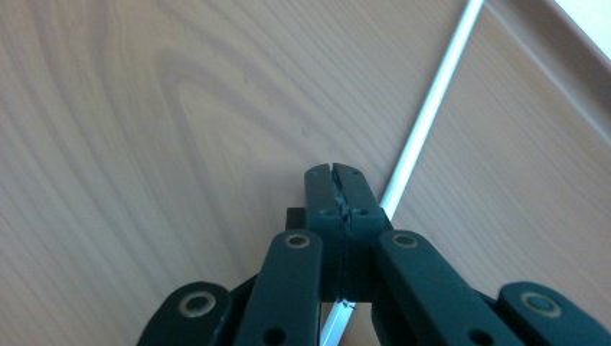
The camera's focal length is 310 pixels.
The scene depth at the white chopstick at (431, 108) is 0.12 meters.
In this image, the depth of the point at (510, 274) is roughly 0.11 meters.
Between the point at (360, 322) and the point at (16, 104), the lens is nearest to the point at (360, 322).
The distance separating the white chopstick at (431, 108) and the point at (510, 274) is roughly 0.07 meters.
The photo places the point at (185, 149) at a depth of 0.12 meters.
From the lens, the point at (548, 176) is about 0.12 meters away.
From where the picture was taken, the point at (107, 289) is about 0.11 meters away.
